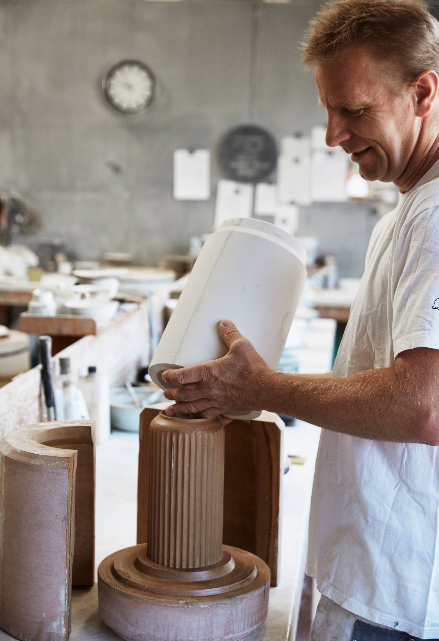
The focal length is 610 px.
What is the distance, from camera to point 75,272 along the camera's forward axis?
3.36 m

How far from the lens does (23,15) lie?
655cm

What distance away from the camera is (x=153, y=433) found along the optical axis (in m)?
1.02

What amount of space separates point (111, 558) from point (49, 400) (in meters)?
0.68

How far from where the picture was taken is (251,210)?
263 inches

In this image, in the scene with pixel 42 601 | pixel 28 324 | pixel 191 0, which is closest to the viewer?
pixel 42 601

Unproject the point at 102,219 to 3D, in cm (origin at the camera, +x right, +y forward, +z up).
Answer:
(-129, 677, 112)

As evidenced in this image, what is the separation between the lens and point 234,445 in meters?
1.25

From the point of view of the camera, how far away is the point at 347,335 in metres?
1.09

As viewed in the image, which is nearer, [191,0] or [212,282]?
[212,282]

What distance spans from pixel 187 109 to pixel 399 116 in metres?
6.03

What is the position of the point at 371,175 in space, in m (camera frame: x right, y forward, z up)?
(0.26, 1.04, 0.25)

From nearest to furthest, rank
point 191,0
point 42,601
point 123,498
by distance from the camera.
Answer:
point 42,601 < point 123,498 < point 191,0

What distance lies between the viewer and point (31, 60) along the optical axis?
6629mm

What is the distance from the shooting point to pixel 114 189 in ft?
22.1

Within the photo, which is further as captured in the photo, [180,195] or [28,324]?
[180,195]

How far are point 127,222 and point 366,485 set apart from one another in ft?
20.0

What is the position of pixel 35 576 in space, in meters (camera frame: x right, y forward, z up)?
(-0.28, 0.92, -0.38)

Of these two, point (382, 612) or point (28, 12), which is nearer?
point (382, 612)

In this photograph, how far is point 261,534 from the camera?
121 cm

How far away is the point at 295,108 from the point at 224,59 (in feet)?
2.99

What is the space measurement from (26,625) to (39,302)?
5.77 ft

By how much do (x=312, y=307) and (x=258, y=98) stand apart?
2739 millimetres
